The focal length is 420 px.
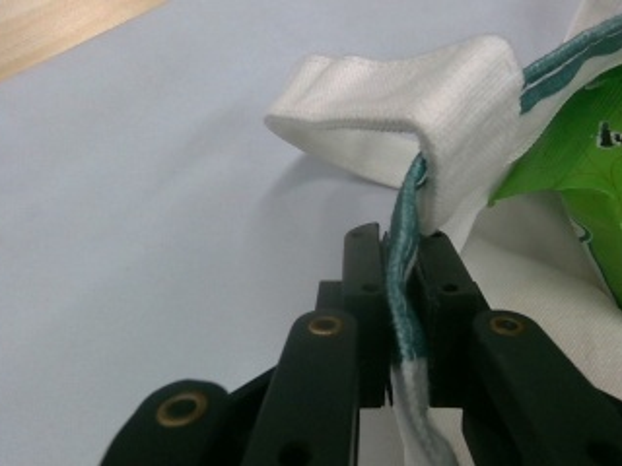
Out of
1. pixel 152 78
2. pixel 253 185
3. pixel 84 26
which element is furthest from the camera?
pixel 84 26

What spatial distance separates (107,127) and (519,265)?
179mm

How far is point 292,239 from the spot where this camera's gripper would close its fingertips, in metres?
0.072

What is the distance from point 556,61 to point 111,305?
0.161 metres

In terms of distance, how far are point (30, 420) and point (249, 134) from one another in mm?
134

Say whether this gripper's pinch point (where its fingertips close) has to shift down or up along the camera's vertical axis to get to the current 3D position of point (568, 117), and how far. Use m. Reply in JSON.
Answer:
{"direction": "up", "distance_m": 0.036}

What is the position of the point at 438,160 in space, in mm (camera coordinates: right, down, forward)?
(25, -14, 82)

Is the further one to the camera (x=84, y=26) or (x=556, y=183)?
(x=84, y=26)

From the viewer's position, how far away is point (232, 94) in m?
0.207

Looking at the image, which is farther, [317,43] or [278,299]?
[317,43]

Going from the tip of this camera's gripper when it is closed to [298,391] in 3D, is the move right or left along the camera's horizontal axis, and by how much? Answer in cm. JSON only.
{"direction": "left", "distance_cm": 2.2}

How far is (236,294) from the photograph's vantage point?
0.167m

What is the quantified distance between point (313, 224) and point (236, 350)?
60mm

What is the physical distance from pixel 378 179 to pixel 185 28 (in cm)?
12.8

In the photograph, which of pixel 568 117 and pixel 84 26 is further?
pixel 84 26

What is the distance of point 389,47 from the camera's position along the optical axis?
227mm

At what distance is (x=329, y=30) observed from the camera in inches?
9.01

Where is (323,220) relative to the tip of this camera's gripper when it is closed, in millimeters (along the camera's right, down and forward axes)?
(-15, -13, 70)

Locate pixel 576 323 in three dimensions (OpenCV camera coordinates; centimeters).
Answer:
(7.1, 2.4, 10.6)

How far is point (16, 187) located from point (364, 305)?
0.548ft

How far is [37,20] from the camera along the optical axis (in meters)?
0.236

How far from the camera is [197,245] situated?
0.574ft

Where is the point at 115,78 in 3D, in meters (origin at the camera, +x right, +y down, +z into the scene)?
(-0.091, -0.072, 0.206)

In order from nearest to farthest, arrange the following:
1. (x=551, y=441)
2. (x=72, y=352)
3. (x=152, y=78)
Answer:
(x=551, y=441)
(x=72, y=352)
(x=152, y=78)

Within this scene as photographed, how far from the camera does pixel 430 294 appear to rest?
0.077 metres

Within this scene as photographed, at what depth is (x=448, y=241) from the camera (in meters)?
0.095

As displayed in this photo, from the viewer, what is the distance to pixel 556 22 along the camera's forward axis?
0.234 meters
